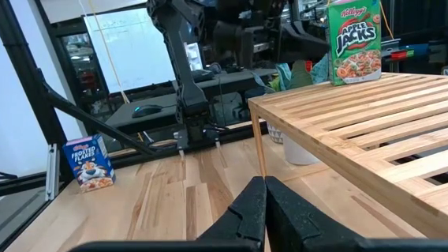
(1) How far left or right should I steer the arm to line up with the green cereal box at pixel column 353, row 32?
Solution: From here, 0.159 m right.
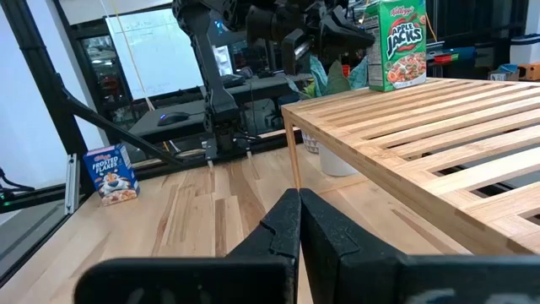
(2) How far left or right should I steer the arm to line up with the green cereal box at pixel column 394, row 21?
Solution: From here, 0.155 m right.
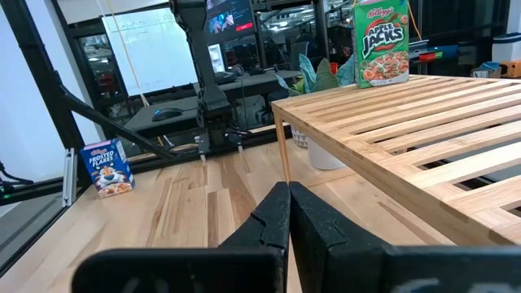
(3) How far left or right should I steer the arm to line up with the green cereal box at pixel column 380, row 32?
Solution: From here, 0.158 m right.
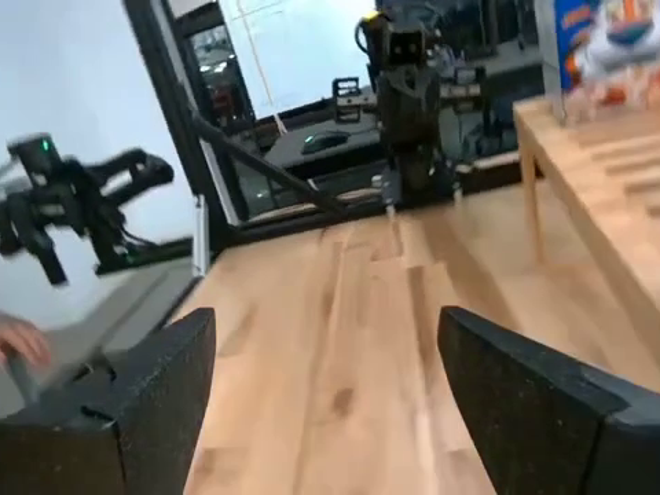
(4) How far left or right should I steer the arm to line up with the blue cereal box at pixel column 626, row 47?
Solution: From here, 0.185 m right.
